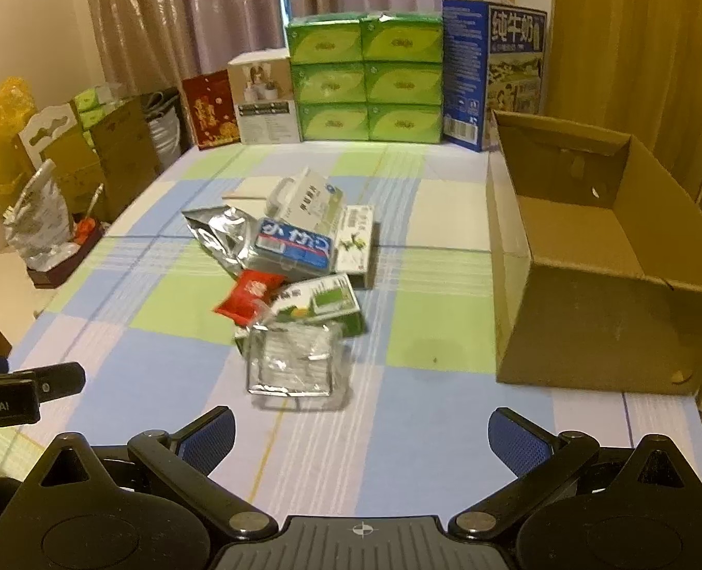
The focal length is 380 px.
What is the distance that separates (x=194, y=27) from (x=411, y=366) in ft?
5.744

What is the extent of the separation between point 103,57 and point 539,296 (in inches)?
85.53

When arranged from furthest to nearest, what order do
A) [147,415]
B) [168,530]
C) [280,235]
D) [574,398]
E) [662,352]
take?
[280,235] > [147,415] > [574,398] > [662,352] > [168,530]

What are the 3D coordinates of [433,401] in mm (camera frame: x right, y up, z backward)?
(67, -93, -298)

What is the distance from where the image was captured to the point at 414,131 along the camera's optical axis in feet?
2.178

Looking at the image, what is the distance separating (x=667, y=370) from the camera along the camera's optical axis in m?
0.244

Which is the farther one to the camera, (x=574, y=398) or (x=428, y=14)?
(x=428, y=14)

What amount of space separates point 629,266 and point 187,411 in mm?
522

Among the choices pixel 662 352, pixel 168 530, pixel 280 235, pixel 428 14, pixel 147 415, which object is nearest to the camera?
pixel 168 530

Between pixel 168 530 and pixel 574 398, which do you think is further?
pixel 574 398

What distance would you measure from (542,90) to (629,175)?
0.349 meters

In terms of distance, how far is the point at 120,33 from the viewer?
1.380 meters

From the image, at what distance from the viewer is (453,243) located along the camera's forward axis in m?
0.452

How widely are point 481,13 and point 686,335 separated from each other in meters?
0.540

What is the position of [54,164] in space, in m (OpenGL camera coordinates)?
(-0.950, 0.413, -0.935)

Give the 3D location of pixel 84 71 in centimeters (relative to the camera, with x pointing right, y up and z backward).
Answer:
(-141.1, 117.1, -146.4)

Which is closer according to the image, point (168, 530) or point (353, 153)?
point (168, 530)

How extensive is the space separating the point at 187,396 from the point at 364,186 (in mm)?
388

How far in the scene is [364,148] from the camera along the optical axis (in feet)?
2.227

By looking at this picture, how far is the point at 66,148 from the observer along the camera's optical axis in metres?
0.996

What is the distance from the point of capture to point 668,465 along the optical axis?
0.058 metres

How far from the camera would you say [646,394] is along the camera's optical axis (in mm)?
268

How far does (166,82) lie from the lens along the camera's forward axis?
155.4 cm
